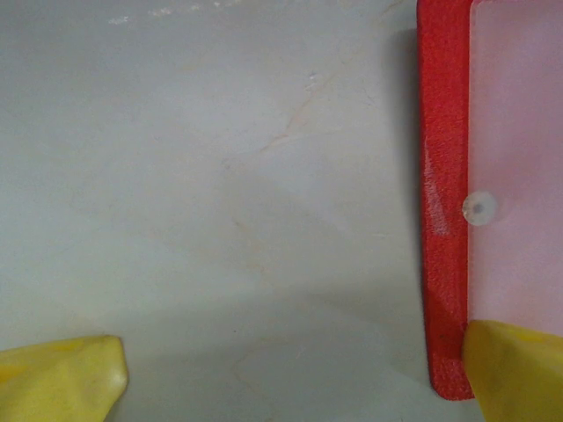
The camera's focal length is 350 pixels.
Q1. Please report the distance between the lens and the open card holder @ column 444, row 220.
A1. About 9.0 centimeters.

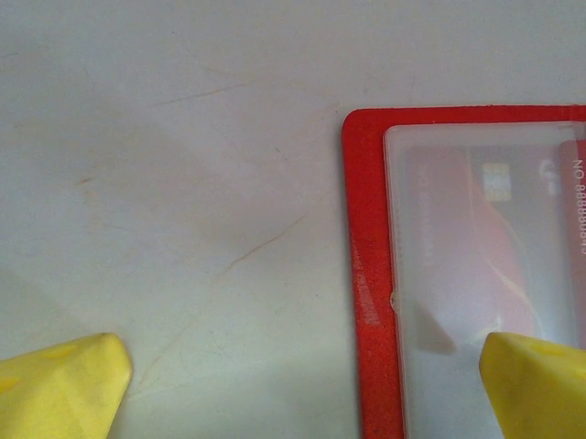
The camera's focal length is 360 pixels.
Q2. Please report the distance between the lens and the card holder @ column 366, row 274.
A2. About 10.1 centimeters.

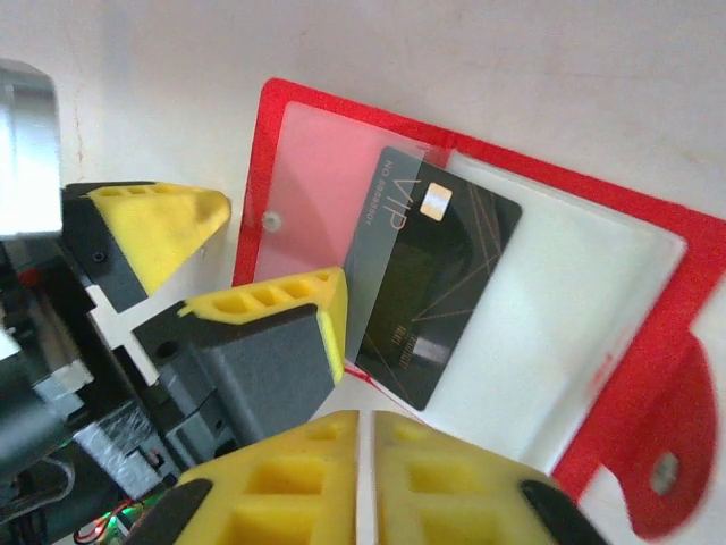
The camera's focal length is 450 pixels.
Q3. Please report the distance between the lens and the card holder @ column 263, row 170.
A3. About 20.0 centimeters.

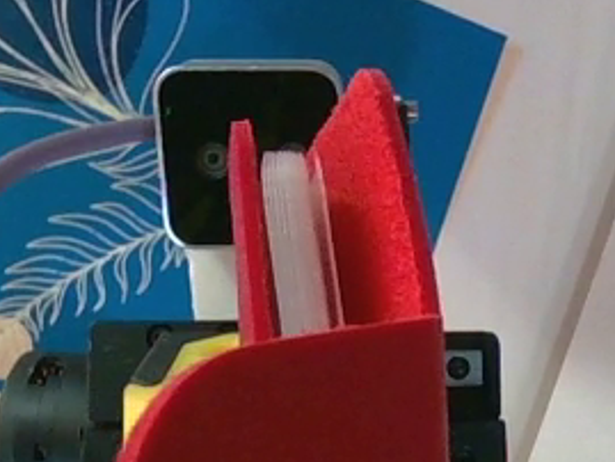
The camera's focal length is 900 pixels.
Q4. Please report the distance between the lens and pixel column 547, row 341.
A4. About 78.3 centimeters.

